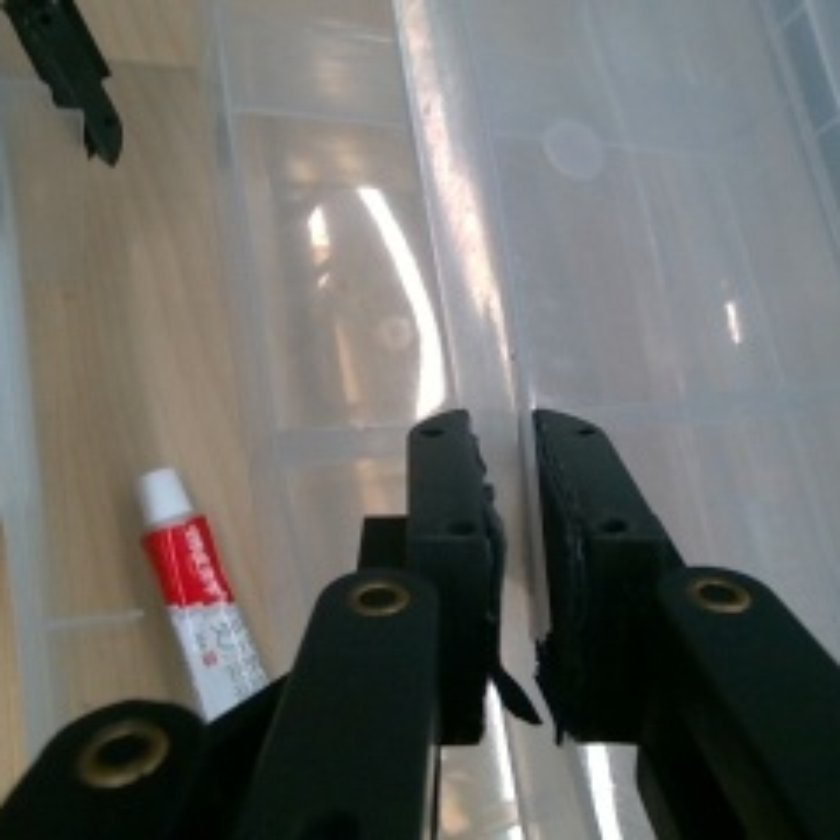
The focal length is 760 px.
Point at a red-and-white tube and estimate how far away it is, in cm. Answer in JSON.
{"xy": [229, 677], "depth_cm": 22.8}
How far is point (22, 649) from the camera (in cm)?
14.5
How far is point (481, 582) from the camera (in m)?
0.078
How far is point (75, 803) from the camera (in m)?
0.050
